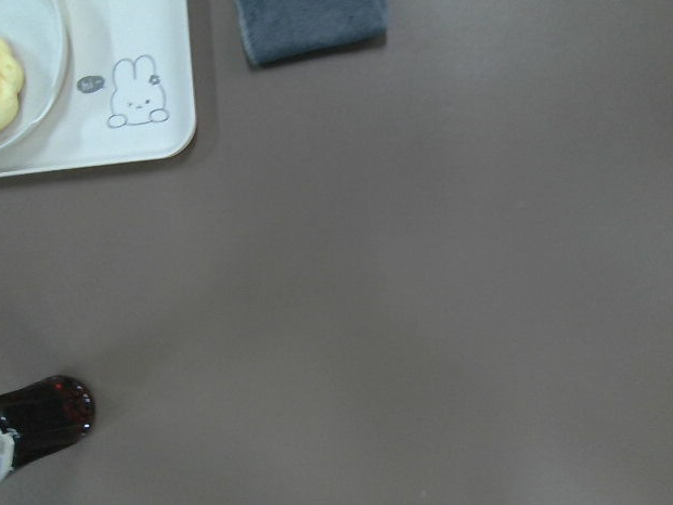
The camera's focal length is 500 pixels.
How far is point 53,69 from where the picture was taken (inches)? 18.3in.
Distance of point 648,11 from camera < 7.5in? Nope.
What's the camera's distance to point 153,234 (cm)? 45.4cm.
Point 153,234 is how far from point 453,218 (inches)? 10.5in.
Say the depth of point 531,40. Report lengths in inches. 16.1in.
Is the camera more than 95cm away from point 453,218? Nope.
